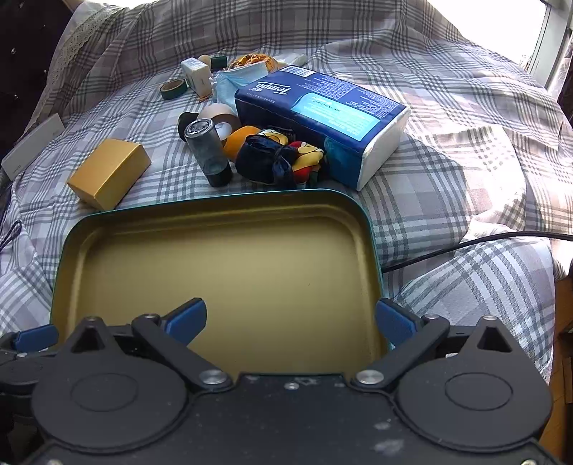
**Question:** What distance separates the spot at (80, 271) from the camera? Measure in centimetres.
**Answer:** 22.4cm.

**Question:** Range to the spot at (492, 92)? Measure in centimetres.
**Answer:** 32.9cm.

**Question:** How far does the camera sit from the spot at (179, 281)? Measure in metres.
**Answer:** 0.219m.

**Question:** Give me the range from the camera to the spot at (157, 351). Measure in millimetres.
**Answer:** 64mm.

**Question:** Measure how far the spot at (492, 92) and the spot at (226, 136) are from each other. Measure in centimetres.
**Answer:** 45.7cm.

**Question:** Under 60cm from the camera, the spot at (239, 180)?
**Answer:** Yes.

